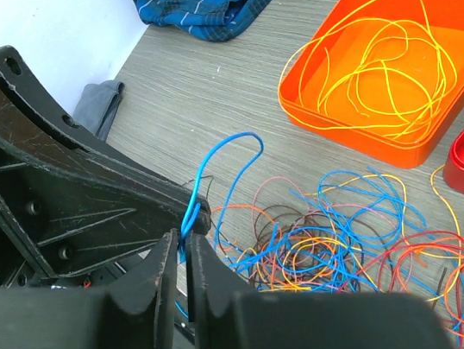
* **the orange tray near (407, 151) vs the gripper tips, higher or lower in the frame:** Higher
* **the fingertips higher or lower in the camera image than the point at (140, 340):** Higher
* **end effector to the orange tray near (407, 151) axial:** 18 centimeters
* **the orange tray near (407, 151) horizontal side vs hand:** Right
